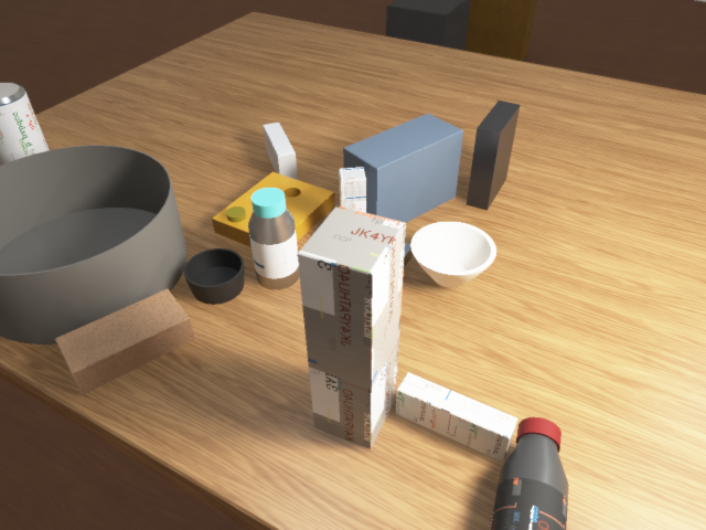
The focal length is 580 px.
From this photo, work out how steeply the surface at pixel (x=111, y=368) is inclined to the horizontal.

90°

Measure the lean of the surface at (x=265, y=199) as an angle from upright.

90°

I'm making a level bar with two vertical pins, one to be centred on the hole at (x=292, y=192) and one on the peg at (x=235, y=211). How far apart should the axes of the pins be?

73 mm

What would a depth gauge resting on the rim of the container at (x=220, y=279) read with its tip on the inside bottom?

20 mm

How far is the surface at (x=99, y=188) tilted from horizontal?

89°

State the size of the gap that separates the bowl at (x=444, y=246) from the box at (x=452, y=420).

114 mm

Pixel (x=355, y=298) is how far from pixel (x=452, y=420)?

147 mm

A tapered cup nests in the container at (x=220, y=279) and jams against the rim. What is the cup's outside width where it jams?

52 mm

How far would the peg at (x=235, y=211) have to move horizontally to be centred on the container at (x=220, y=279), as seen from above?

90 mm

